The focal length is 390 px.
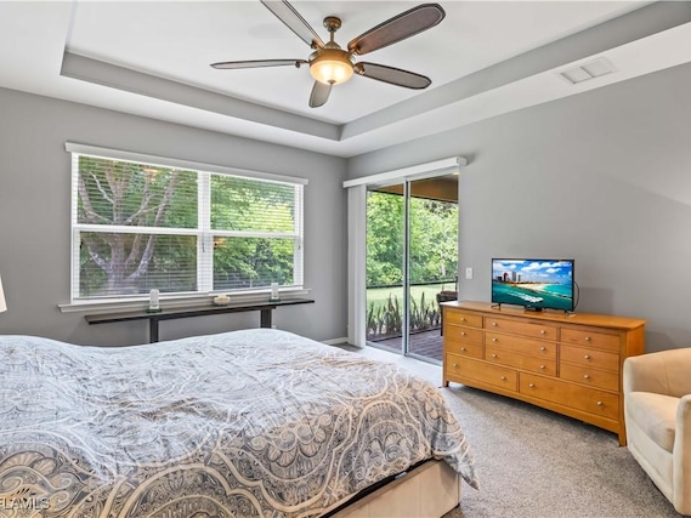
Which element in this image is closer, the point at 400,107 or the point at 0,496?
the point at 0,496

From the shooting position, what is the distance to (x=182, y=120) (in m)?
4.02

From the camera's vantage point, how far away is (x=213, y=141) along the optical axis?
14.3 ft

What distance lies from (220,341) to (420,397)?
148cm

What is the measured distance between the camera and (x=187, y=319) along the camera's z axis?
4.15 metres

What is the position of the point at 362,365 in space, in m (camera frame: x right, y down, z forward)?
(0.09, 0.57, 2.11)

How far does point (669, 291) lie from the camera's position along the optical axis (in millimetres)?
2807

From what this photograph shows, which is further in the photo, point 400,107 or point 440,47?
point 400,107

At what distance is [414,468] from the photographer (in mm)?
1805

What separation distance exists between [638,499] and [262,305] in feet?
11.4

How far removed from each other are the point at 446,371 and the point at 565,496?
1716mm

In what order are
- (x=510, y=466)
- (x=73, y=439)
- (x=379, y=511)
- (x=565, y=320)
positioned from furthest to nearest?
(x=565, y=320)
(x=510, y=466)
(x=379, y=511)
(x=73, y=439)

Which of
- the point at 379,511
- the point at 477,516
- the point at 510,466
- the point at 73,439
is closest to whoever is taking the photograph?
the point at 73,439

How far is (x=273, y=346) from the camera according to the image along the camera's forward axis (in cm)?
256

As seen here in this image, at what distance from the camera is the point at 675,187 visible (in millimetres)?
2790

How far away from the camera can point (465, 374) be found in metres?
3.58

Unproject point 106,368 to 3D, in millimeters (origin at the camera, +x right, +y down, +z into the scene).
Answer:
(-1297, 594, 2163)

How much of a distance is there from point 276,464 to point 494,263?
274cm

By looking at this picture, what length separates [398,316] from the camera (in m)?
5.05

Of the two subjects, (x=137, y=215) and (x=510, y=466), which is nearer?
(x=510, y=466)

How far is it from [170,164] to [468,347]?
11.3 ft

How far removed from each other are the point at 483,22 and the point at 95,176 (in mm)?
3525

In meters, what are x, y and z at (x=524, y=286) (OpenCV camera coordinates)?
(1.52, 0.24, 3.29)
